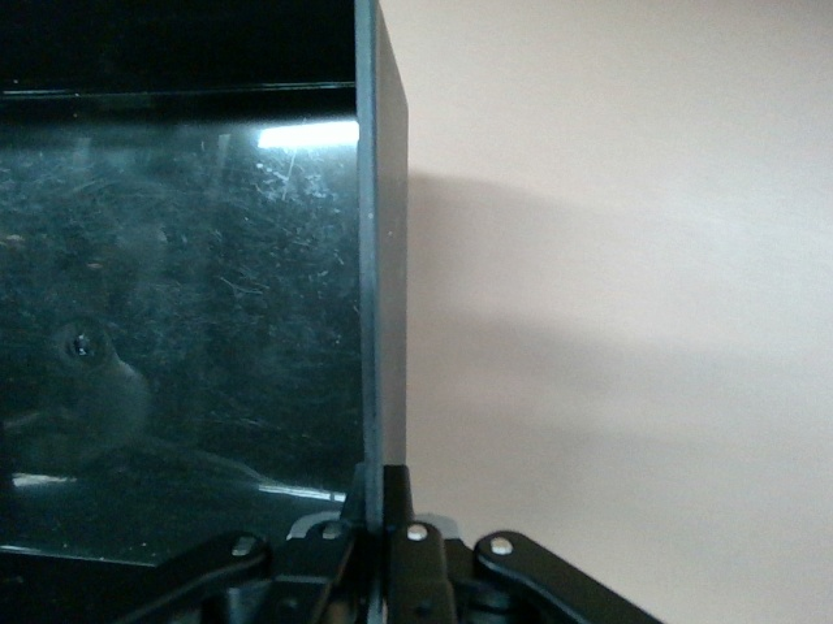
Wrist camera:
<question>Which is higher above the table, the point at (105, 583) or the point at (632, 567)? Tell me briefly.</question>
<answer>It's the point at (105, 583).</answer>
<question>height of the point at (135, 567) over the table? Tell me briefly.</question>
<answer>Its height is 9.9 centimeters.</answer>
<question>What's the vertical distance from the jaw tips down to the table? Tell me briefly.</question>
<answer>I'd estimate 16.5 centimeters.</answer>
